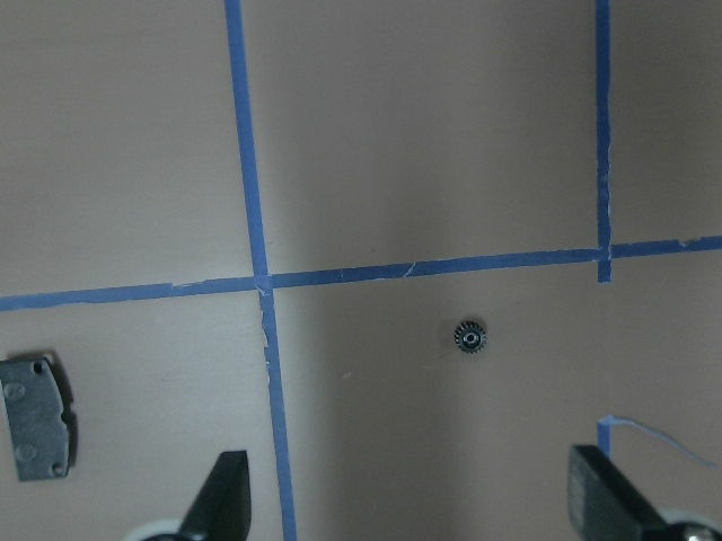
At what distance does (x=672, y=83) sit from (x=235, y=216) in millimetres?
314

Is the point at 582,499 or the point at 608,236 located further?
the point at 608,236

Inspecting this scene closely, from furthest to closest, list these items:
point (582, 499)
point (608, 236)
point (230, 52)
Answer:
point (608, 236) > point (230, 52) > point (582, 499)

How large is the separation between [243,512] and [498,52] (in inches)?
12.69

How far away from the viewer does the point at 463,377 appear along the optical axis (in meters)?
0.38

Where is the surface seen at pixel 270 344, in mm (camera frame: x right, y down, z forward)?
(-67, 52, 375)

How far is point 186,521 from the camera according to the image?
112mm

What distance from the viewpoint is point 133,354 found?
0.37 m

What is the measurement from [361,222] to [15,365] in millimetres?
260

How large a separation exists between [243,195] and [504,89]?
0.629 feet

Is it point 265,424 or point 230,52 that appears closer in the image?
point 230,52

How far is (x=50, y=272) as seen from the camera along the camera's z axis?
36.2cm

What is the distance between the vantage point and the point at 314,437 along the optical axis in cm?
38.7

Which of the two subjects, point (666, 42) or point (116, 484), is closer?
point (666, 42)

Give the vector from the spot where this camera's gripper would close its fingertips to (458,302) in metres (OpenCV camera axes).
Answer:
(0.055, -0.036, 0.215)

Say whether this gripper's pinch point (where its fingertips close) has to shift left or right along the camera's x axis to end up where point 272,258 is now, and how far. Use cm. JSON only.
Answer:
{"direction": "left", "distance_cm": 7.6}

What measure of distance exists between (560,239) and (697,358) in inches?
5.57

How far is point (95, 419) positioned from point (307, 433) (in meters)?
0.15

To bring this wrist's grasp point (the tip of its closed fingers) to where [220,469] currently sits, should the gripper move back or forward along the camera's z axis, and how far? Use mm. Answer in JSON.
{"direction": "back", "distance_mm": 27}

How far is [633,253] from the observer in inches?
14.73

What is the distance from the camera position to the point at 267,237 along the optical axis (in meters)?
0.36

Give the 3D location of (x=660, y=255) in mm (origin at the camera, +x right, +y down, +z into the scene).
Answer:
(213, -12, 375)

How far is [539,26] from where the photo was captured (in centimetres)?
34.8

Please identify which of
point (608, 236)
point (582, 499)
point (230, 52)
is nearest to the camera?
point (582, 499)

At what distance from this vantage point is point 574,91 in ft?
1.17

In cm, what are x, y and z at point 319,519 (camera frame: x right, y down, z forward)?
(-3.4, 18.8, 39.7)

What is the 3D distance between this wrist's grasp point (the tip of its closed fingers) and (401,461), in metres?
0.25
